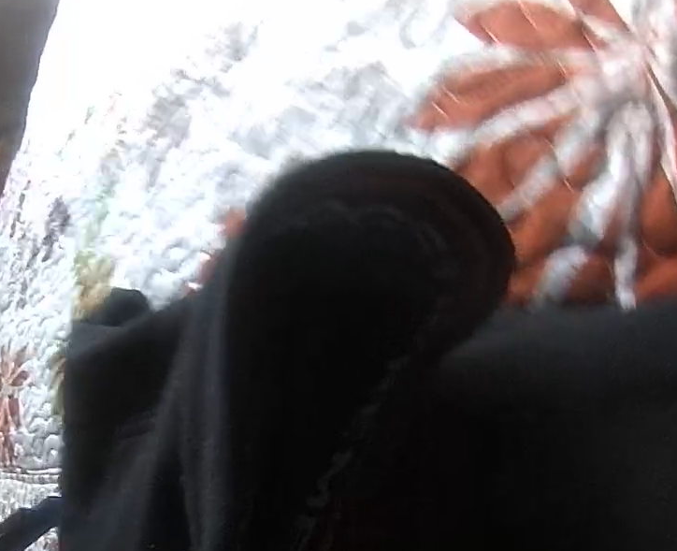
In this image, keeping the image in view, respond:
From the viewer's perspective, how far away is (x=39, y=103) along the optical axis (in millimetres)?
964

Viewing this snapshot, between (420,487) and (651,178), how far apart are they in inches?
3.91

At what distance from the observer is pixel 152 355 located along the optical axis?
0.221 meters

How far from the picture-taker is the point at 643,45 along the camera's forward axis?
0.136m

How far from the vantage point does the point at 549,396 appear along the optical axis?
0.120 metres

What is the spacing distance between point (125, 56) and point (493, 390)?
0.555 meters

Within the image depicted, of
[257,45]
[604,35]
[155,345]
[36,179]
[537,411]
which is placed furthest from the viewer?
[36,179]

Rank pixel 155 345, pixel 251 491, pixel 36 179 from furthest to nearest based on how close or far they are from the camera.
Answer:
pixel 36 179 → pixel 155 345 → pixel 251 491

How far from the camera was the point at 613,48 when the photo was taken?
0.475 feet

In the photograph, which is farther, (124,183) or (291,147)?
(124,183)

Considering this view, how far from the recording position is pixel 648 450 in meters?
0.100

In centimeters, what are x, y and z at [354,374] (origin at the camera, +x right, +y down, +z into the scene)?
(0.3, 1.5, 8.8)

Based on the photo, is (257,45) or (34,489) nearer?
(257,45)

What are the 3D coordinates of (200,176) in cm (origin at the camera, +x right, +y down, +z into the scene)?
(-7.3, -5.6, 30.8)

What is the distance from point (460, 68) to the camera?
7.38 inches

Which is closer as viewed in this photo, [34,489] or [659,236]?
[659,236]

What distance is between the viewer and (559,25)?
0.527 ft

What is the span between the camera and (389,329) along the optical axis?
0.088 meters

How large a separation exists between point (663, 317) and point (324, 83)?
6.87 inches

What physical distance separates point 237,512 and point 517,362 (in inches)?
3.02

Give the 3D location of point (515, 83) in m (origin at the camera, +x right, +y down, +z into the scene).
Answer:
(0.056, -0.062, 0.169)
